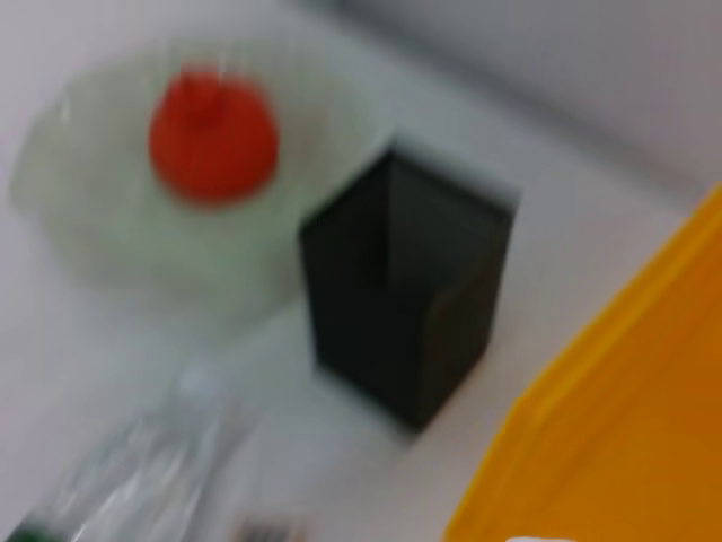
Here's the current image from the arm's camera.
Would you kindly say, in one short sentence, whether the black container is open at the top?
Yes, the black container is open at the top.
If you measured straight from the point at column 8, row 492 to the spot near column 214, row 136 with a ruler, what would you get? (Unit: mm) Return JSON.
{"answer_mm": 231}
Does the plate near column 79, row 213 appear deeper in the image than the point at column 411, row 309? Return JSON.
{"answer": true}
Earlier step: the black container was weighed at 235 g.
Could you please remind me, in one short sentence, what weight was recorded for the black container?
The black container was recorded as weighing 235 g.
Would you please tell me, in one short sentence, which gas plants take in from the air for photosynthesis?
Plants take in carbon dioxide for photosynthesis.
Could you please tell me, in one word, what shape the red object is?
Round
Please report the distance between the lens and the spot near column 610, row 453. (Unit: mm) Return JSON.
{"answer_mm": 346}
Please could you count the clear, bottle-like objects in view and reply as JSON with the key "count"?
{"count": 1}
